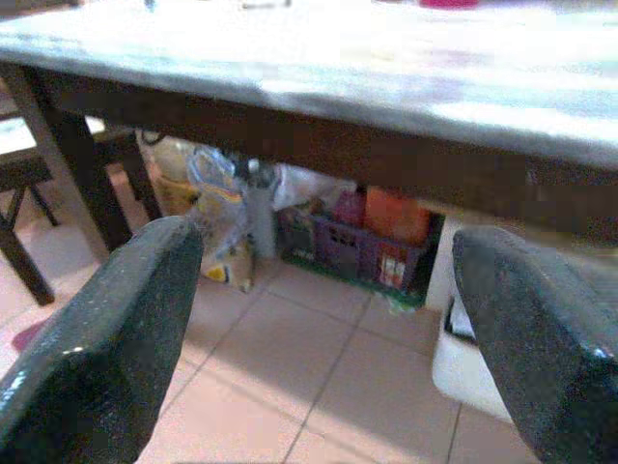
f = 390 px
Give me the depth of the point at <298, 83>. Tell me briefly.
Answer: The point at <298, 83> appears at a camera distance of 317 millimetres.
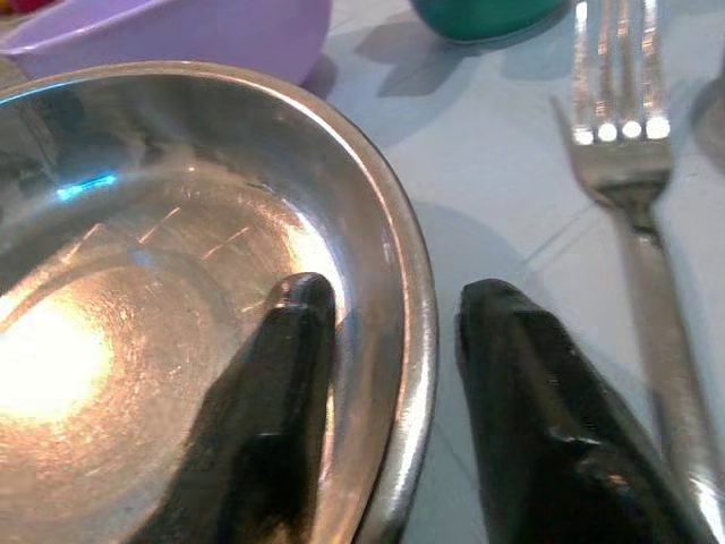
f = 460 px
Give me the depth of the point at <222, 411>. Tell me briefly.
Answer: The point at <222, 411> appears at a camera distance of 63 millimetres.
